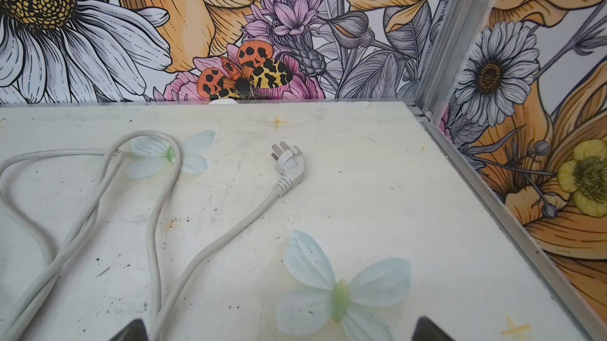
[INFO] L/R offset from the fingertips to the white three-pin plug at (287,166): 1.2 cm to the right
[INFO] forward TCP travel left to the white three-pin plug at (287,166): 20.0 cm
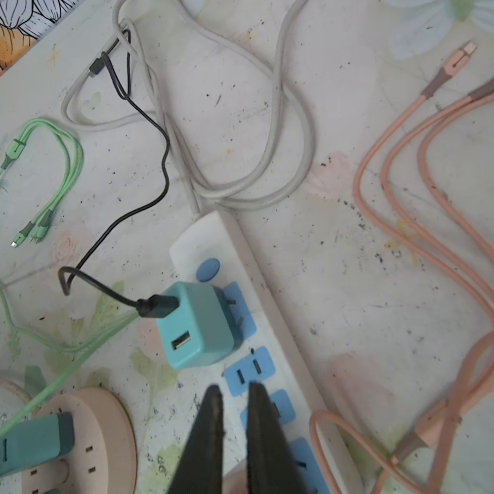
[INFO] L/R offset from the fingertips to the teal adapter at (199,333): 1.6 cm to the left
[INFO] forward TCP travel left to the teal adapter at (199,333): 7.1 cm
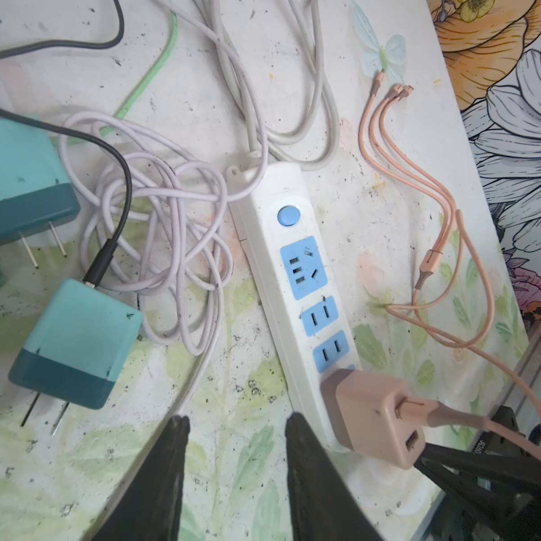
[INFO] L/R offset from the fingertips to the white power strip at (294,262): 4.0 cm to the right
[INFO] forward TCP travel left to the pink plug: 5.2 cm
